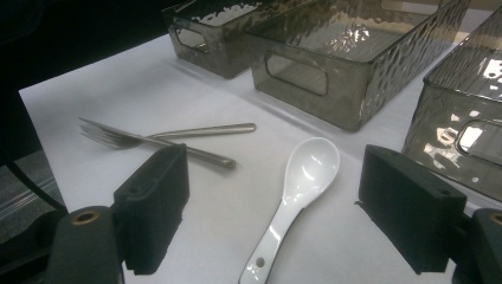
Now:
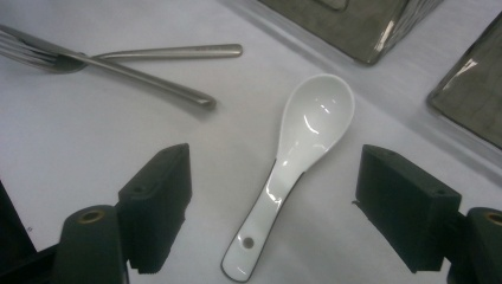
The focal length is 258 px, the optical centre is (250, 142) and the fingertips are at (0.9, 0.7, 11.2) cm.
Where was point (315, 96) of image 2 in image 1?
[309, 153]
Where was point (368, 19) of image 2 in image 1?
[343, 99]
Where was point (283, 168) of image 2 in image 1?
[287, 206]
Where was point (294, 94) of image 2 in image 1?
[294, 152]
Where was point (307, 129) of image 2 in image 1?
[305, 176]
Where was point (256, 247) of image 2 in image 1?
[266, 265]
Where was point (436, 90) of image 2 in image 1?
[405, 145]
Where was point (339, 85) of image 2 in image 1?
[326, 144]
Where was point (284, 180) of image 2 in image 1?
[288, 214]
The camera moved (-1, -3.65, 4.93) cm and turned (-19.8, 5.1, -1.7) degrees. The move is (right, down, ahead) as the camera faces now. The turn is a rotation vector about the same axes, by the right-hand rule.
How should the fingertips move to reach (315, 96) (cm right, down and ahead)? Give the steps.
Match in image 1: (309, 153)
Lens distortion: small
Without the rotation = (309, 153) rotated by (19.8, -5.1, 1.7) degrees = (288, 63)
Disparity in y = 63 - 96 = -33 px
Pixels from centre = 63 - 142 = -79 px
Depth = (focal length × move down - pixels from centre × move ahead) / disparity = (258 × (-3.65) - (-79) × 4.93) / (-33) = (-941.7 - (-389.47)) / (-33) = -552.23 / (-33) = 16.7 cm
Right of the camera = (x - centre x) × depth / focal length = (315 - 250) × 16.7 / 258 = 4.2 cm
Down from the camera = (y - centre y) × depth / focal length = (96 - 142) × 16.7 / 258 = -3.0 cm
Offset = (right, down, depth) - fingertips = (4.2, -3.0, 16.7) - (0.9, 0.7, 11.2) = (3.3, -3.7, 5.5) cm
Between the fingers? no
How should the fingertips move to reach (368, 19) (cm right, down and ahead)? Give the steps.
Match in image 1: (343, 99)
Lens distortion: small
Without the rotation = (343, 99) rotated by (19.8, -5.1, 1.7) degrees = (330, 3)
Disparity in x = 330 - 368 = -38 px
Pixels from centre = 330 - 250 = 80 px
Depth = (focal length × move right - pixels from centre × move ahead) / disparity = (258 × (-1) - 80 × 4.93) / (-38) = (-258 - 394.4) / (-38) = -652.4 / (-38) = 17.2 cm
Right of the camera = (x - centre x) × depth / focal length = (368 - 250) × 17.2 / 258 = 7.9 cm
Down from the camera = (y - centre y) × depth / focal length = (19 - 142) × 17.2 / 258 = -8.2 cm
Offset = (right, down, depth) - fingertips = (7.9, -8.2, 17.2) - (0.9, 0.7, 11.2) = (7.0, -8.9, 6.0) cm
Between the fingers? no
